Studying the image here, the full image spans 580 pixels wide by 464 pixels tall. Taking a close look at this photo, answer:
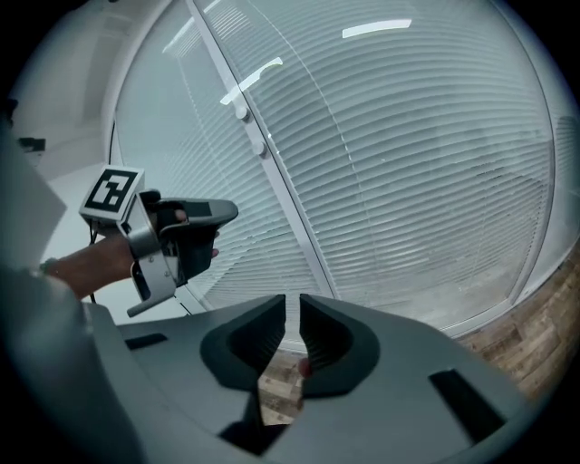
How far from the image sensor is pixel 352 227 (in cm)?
33.9

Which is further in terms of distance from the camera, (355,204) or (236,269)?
(236,269)

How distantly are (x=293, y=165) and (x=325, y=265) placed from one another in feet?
1.002

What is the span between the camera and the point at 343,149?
0.272 metres

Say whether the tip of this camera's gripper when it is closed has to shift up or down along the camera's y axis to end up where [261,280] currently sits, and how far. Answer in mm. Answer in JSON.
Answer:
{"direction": "down", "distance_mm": 156}

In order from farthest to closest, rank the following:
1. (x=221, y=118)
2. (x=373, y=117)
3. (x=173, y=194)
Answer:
(x=173, y=194)
(x=221, y=118)
(x=373, y=117)

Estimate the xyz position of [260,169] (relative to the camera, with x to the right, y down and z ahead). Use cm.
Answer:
(-8.3, -16.4, 35.0)

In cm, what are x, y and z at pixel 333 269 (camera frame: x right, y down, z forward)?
(13.2, 12.4, 41.1)

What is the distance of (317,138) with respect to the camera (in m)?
0.278

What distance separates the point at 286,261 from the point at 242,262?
0.652 ft

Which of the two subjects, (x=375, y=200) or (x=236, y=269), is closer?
(x=375, y=200)

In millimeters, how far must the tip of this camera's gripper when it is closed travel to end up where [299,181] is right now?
286

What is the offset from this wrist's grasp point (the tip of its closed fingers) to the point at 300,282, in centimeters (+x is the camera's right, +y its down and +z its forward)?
(4.2, 13.8, 37.6)

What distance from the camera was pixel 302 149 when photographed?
0.299 meters

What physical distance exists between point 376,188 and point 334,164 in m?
0.114

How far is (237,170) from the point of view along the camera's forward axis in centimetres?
37.3

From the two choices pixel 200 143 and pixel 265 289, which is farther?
pixel 265 289

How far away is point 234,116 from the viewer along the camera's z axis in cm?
30.2

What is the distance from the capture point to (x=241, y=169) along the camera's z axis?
14.47 inches

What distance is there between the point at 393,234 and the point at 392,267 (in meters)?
0.113

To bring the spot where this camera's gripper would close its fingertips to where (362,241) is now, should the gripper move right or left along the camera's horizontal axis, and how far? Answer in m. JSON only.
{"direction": "right", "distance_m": 0.199}

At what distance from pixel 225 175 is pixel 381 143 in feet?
1.435

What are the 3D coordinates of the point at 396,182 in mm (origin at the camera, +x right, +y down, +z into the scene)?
(246, -111, 264)

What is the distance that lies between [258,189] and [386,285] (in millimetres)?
502

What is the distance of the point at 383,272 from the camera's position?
0.361 m

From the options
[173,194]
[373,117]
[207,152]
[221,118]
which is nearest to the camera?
[373,117]

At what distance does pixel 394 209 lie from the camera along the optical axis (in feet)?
0.944
